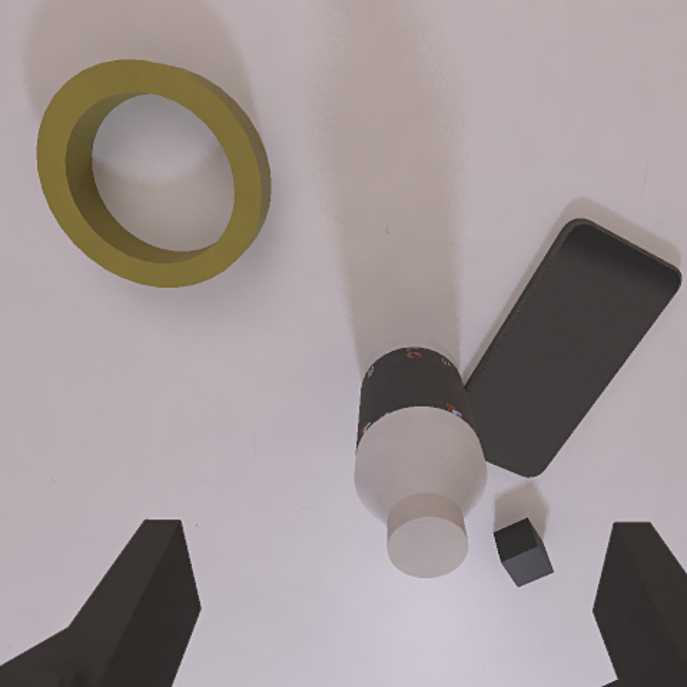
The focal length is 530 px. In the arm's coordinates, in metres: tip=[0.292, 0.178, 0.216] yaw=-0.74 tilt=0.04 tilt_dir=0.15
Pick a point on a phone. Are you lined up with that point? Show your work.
Phone: pixel (564, 344)
Going straight down, the gripper lands at: (387, 266)
Gap right in the image ≈ 0.099 m
Gap up in the image ≈ -0.043 m
Image right, in the arm's axes = (cos(yaw), sin(yaw)) = (cos(-0.74), sin(-0.74)) = (0.738, -0.674)
Image up, in the arm's axes = (-sin(yaw), cos(yaw)) = (0.674, 0.738)
Move = gap right * image right + gap up * image up = 0.099 * (0.738, -0.674) + (-0.043) * (0.674, 0.738) = (0.044, -0.098) m
Target = tip + move = (0.292, 0.178) + (0.044, -0.098) = (0.336, 0.080) m
Distance to move = sqrt(0.044^2 + (-0.098)^2) = 0.107 m
Lined up (within 0.02 m)? 0.107 >= 0.02, so no
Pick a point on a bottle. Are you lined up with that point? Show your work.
Bottle: pixel (418, 454)
Going straight down, the gripper lands at: (387, 266)
Gap right in the image ≈ 0.011 m
Gap up in the image ≈ -0.049 m
Image right, in the arm's axes = (cos(yaw), sin(yaw)) = (cos(-0.74), sin(-0.74)) = (0.738, -0.674)
Image up, in the arm's axes = (-sin(yaw), cos(yaw)) = (0.674, 0.738)
Move = gap right * image right + gap up * image up = 0.011 * (0.738, -0.674) + (-0.049) * (0.674, 0.738) = (-0.025, -0.044) m
Target = tip + move = (0.292, 0.178) + (-0.025, -0.044) = (0.267, 0.134) m
Distance to move = sqrt((-0.025)^2 + (-0.044)^2) = 0.051 m
Lined up (within 0.02 m)? 0.051 >= 0.02, so no
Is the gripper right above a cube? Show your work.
Cube: pixel (523, 553)
Going straight down, the gripper lands at: (387, 266)
Gap right in the image ≈ 0.084 m
Gap up in the image ≈ -0.182 m
Image right, in the arm's axes = (cos(yaw), sin(yaw)) = (cos(-0.74), sin(-0.74)) = (0.738, -0.674)
Image up, in the arm's axes = (-sin(yaw), cos(yaw)) = (0.674, 0.738)
Move = gap right * image right + gap up * image up = 0.084 * (0.738, -0.674) + (-0.182) * (0.674, 0.738) = (-0.061, -0.191) m
Target = tip + move = (0.292, 0.178) + (-0.061, -0.191) = (0.231, -0.013) m
Distance to move = sqrt((-0.061)^2 + (-0.191)^2) = 0.201 m
Lined up (within 0.02 m)? 0.201 >= 0.02, so no
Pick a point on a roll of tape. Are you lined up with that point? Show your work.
Roll of tape: pixel (83, 198)
Going straight down, the gripper lands at: (387, 266)
Gap right in the image ≈ -0.145 m
Gap up in the image ≈ 0.039 m
Image right, in the arm's axes = (cos(yaw), sin(yaw)) = (cos(-0.74), sin(-0.74)) = (0.738, -0.674)
Image up, in the arm's axes = (-sin(yaw), cos(yaw)) = (0.674, 0.738)
Move = gap right * image right + gap up * image up = -0.145 * (0.738, -0.674) + 0.039 * (0.674, 0.738) = (-0.081, 0.127) m
Target = tip + move = (0.292, 0.178) + (-0.081, 0.127) = (0.211, 0.305) m
Distance to move = sqrt((-0.081)^2 + 0.127^2) = 0.151 m
Lined up (within 0.02 m)? 0.151 >= 0.02, so no
